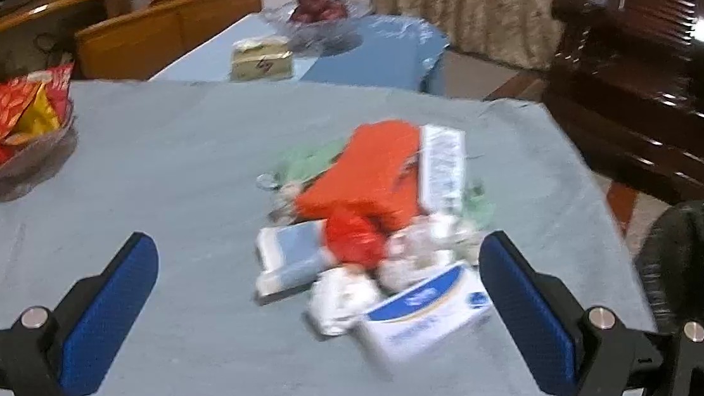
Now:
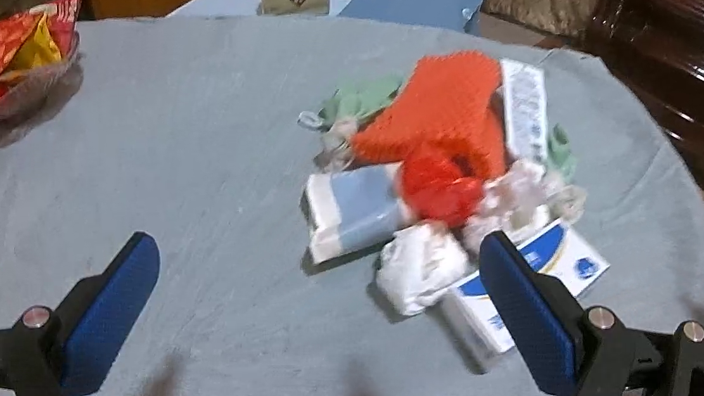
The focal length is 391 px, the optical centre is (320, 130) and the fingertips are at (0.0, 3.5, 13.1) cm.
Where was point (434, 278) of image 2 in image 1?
[349, 307]
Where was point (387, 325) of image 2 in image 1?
[315, 342]
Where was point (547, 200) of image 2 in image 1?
[453, 245]
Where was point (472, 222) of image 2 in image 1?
[383, 264]
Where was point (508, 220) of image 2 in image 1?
[413, 262]
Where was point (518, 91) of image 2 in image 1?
[437, 153]
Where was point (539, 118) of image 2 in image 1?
[456, 174]
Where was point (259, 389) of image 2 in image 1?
[220, 390]
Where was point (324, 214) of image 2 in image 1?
[272, 259]
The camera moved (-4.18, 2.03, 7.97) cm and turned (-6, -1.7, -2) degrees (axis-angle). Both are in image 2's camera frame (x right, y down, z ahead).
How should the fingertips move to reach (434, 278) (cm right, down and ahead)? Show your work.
Match in image 1: (349, 307)
Lens distortion: too large to triangulate
Depth ≈ 21.2 cm
Right of the camera ≈ 6.7 cm
Down from the camera ≈ 8.7 cm
From the fingertips = (right, down, depth) − fingertips = (6.7, 8.7, 21.2) − (0.0, 3.5, 13.1) = (6.7, 5.2, 8.1) cm
Between the fingers? no
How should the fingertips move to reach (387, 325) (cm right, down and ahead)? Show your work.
Match in image 1: (315, 342)
Lens distortion: too large to triangulate
Depth ≈ 21.7 cm
Right of the camera ≈ 4.1 cm
Down from the camera ≈ 12.0 cm
From the fingertips = (right, down, depth) − fingertips = (4.1, 12.0, 21.7) − (0.0, 3.5, 13.1) = (4.1, 8.5, 8.6) cm
Between the fingers? no
